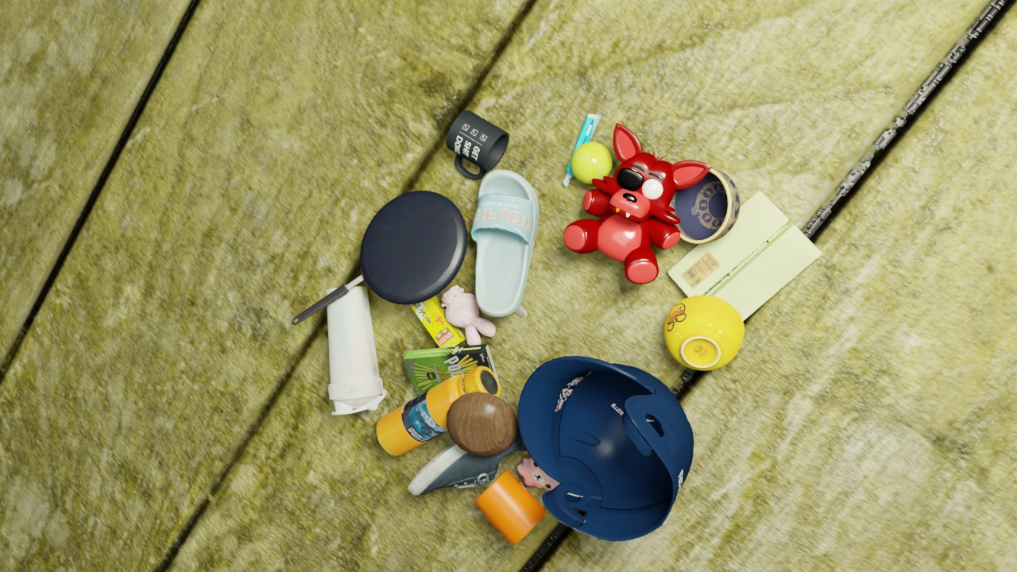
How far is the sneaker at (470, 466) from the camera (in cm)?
123.3
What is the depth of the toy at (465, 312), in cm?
123.5
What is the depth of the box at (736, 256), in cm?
109.3
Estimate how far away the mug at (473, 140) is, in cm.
120.3
